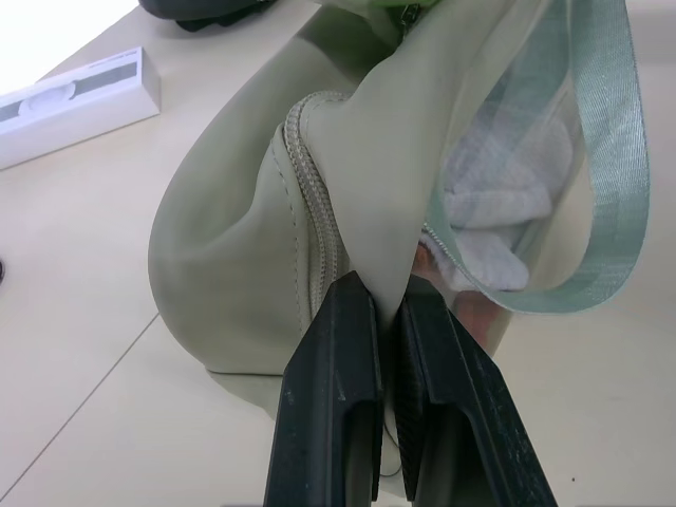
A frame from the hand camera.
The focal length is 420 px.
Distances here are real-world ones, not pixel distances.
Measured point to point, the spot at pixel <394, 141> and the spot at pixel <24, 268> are 34 cm apart.
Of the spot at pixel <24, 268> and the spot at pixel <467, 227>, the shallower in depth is the spot at pixel <467, 227>.
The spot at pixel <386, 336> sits 8 cm from the camera.
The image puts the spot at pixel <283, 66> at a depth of 11 cm.
